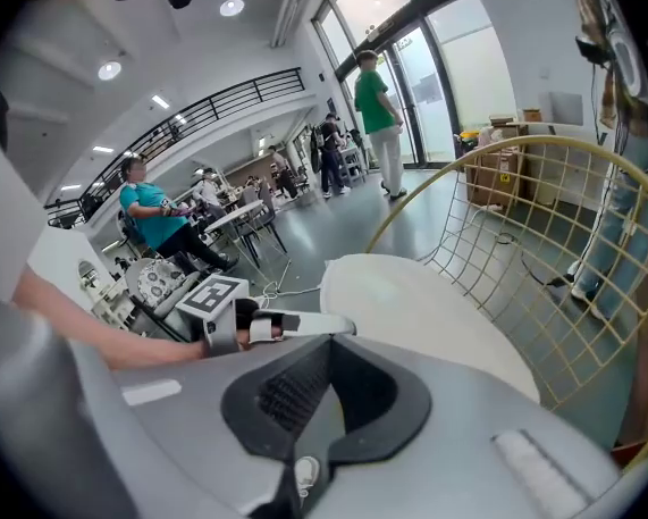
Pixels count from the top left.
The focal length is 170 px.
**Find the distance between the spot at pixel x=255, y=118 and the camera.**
About 10.8 ft.

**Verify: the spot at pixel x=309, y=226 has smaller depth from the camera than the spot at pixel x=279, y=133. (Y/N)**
Y

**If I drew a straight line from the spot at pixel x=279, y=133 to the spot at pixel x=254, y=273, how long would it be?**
I'd say 16.9 ft.

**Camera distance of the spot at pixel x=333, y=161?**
Around 9.3 ft.

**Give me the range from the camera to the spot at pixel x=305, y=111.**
Depth: 13.0 ft.

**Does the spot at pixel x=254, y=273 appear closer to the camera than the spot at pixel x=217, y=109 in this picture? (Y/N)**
Y

